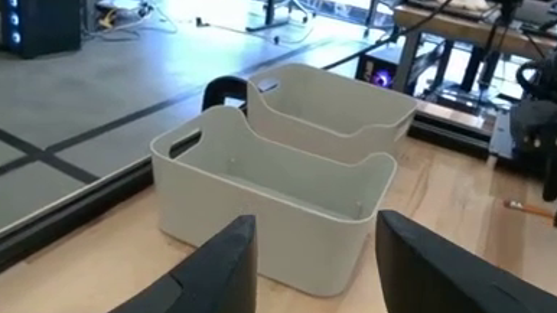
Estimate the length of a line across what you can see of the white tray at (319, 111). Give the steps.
True span ~ 18.5 cm
Opposite edges: (247, 90), (402, 137)
Span in pixels = sqrt((402 - 247)**2 + (137 - 90)**2) = 162 px
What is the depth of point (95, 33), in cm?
364.6
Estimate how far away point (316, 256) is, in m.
0.350
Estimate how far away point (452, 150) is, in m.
0.673
